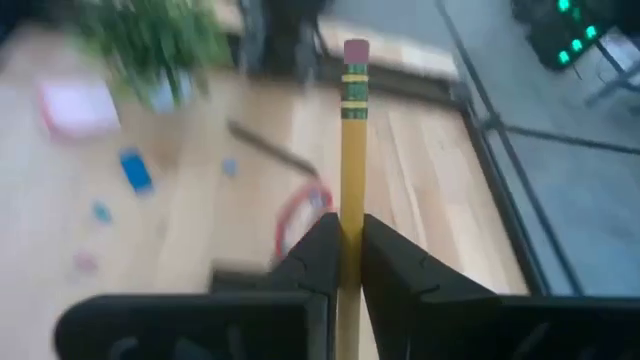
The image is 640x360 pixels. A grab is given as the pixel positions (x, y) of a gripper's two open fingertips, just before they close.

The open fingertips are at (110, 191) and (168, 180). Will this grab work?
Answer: No

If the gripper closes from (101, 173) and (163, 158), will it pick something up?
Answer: Yes

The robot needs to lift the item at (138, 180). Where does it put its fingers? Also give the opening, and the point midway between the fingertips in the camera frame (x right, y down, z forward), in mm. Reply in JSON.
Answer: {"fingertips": [[115, 177], [156, 165]], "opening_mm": 45, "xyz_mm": [-213, -9, 379]}

